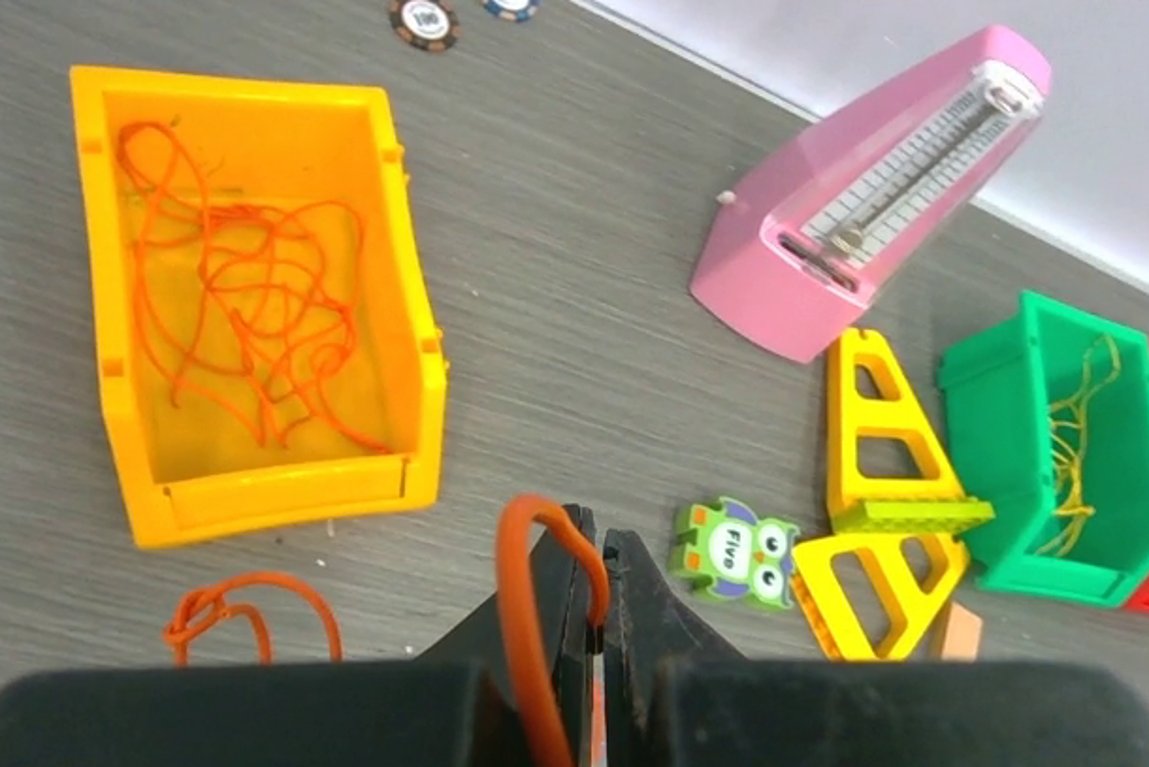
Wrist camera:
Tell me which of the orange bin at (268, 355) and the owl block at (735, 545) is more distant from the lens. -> owl block
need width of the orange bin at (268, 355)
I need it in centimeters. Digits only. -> 11.8
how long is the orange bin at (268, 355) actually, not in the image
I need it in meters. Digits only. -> 0.182
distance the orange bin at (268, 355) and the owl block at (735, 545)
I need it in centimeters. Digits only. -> 25.3
